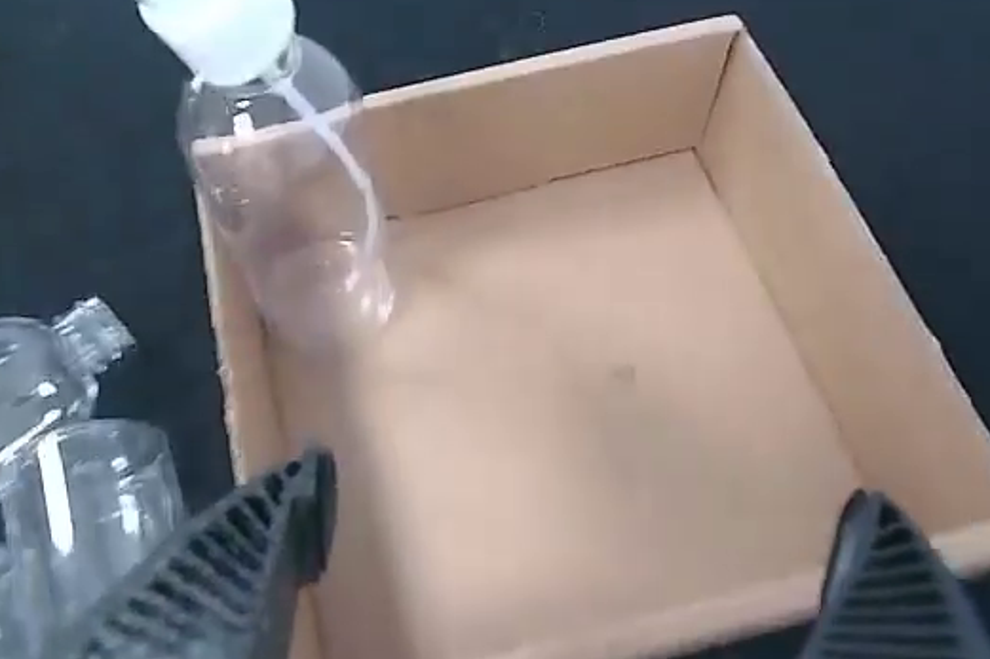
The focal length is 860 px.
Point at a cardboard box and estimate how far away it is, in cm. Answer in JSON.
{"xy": [654, 350], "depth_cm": 23.9}
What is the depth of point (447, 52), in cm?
29.5
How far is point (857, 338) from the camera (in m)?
0.215
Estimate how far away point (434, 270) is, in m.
0.254
